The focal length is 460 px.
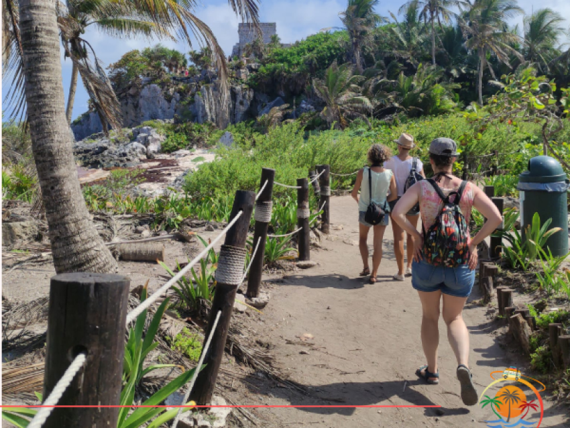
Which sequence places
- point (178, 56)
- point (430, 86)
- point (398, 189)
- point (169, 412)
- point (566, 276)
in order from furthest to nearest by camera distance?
point (178, 56), point (430, 86), point (398, 189), point (566, 276), point (169, 412)

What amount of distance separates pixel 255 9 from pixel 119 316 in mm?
5708

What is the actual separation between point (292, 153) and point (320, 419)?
31.7 feet

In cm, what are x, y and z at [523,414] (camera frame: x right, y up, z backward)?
(152, -128, -296)

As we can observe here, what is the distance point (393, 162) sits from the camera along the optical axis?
5.53m

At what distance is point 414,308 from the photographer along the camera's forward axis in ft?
16.3

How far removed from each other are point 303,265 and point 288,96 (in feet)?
131

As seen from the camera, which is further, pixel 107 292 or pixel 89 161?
pixel 89 161

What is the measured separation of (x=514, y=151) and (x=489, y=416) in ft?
41.4

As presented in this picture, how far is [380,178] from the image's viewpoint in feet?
17.4

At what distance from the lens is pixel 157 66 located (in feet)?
151

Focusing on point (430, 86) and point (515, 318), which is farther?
point (430, 86)

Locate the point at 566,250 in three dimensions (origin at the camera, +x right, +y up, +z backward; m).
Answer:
(3.28, -0.43, -5.41)

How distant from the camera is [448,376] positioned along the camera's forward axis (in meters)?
3.47

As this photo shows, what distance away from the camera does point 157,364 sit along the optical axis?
3.00 m

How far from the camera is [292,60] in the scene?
45.0m

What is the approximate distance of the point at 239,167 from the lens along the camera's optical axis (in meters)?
9.21

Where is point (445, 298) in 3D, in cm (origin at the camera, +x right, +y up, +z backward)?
(107, -56, -309)

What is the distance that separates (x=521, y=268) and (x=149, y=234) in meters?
5.19

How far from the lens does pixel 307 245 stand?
657 centimetres

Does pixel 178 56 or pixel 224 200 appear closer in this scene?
pixel 224 200

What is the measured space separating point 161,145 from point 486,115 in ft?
107

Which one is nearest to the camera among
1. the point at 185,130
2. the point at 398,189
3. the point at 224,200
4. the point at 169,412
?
the point at 169,412
